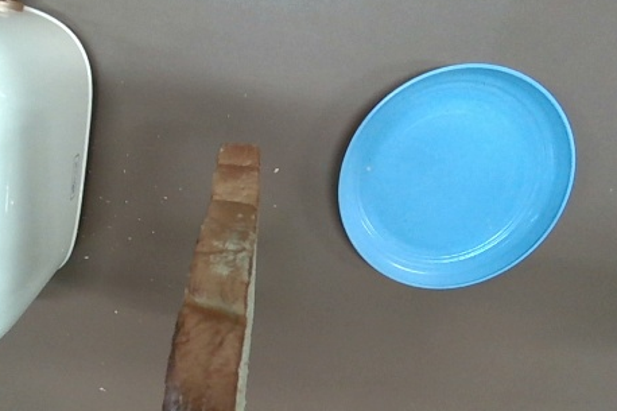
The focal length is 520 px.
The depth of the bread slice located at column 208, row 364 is 12.3 centimetres.
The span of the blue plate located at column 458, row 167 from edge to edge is 19.7 centimetres.
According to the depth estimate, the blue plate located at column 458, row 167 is 45.5 centimetres from the camera.
